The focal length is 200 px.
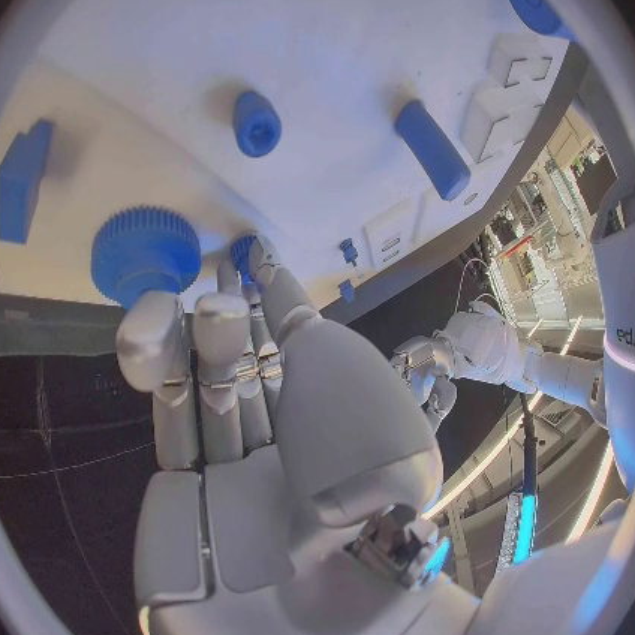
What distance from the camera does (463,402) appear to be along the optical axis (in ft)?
3.625

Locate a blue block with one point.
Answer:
(20, 178)

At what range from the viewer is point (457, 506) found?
2.001 m

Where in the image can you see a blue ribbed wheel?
(144, 253)

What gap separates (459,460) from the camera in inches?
42.74

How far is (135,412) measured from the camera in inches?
18.90

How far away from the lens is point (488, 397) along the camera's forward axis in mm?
1100
